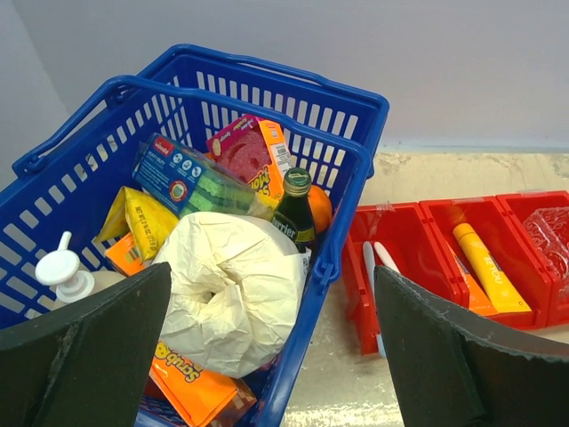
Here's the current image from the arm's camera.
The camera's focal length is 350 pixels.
- the yellow tube near column 484, row 268, width
(Unit: cm)
= 3.3
- What's the end-to-end length of the yellow tube near column 484, row 268? (Unit: cm)
= 14.5
- what's the real distance the blue basket near column 347, row 197 to the yellow tube near column 484, row 268
(Unit: cm)
= 28.4
- From where the camera stands, is the yellow tube near column 484, row 268 or the blue basket near column 347, row 197 closer?
= blue basket
